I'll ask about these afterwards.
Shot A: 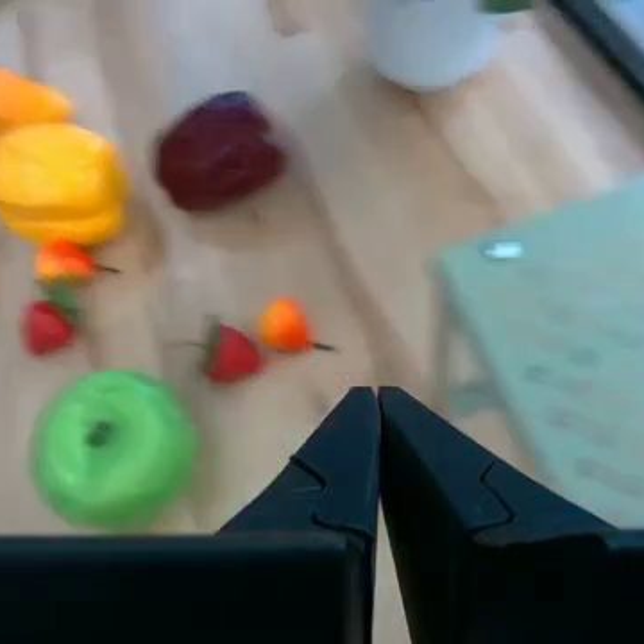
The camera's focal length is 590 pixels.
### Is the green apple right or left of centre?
left

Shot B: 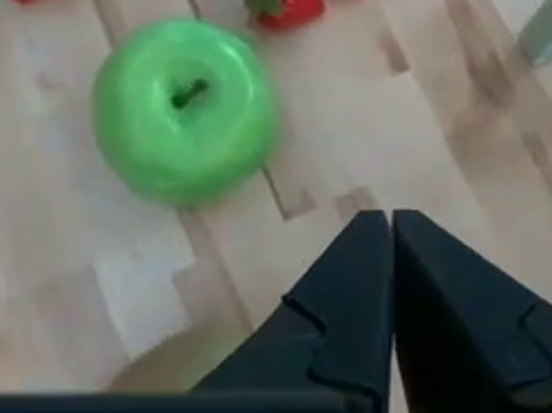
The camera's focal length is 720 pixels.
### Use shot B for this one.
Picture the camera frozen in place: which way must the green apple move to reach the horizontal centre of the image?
right

